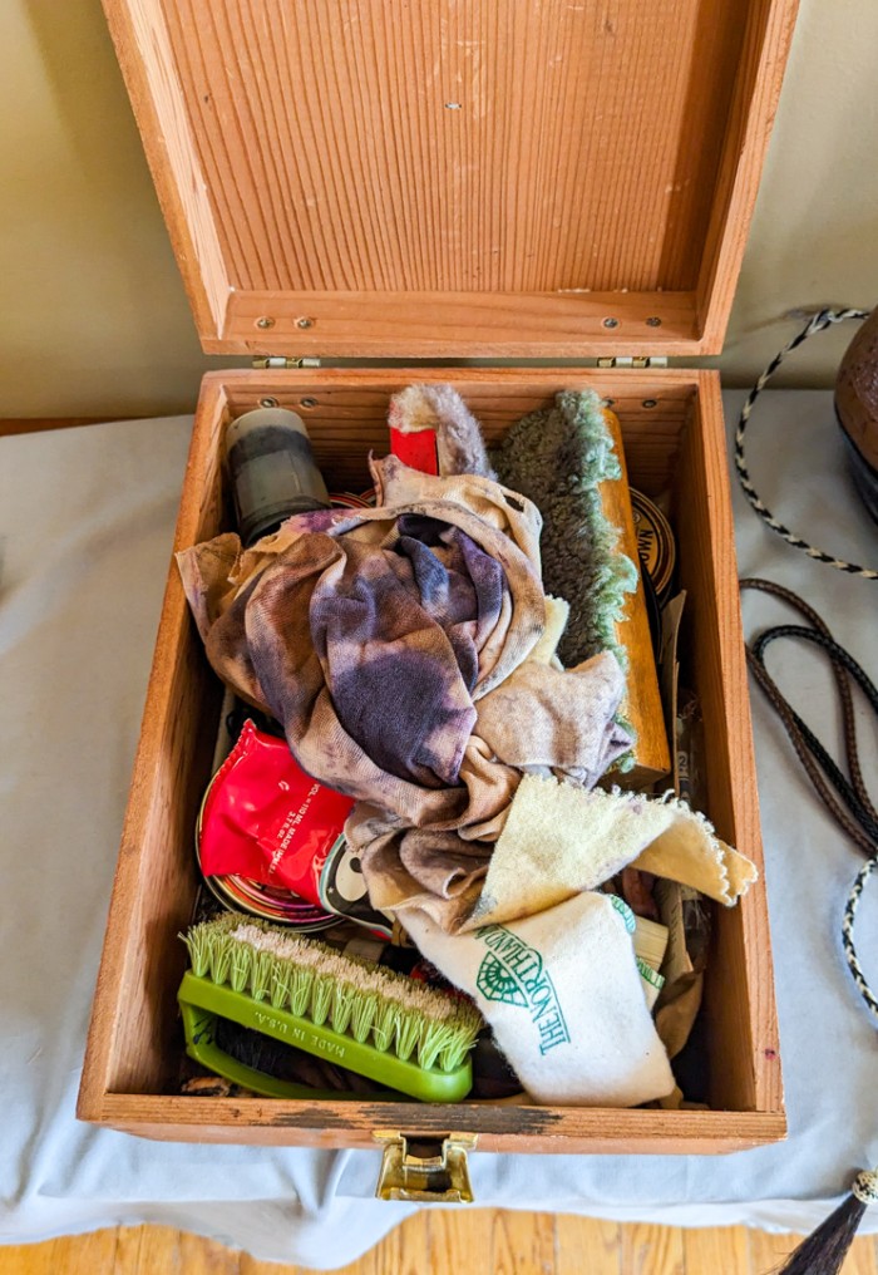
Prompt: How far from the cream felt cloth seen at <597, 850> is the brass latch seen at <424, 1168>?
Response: Roughly 16 centimetres.

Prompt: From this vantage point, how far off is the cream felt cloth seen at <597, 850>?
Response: It's about 63 centimetres away.

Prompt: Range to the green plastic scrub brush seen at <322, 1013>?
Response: About 62 centimetres.

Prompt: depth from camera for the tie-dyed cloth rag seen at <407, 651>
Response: Around 63 centimetres.

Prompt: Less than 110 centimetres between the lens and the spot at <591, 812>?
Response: yes

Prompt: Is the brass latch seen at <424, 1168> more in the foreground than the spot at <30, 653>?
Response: yes

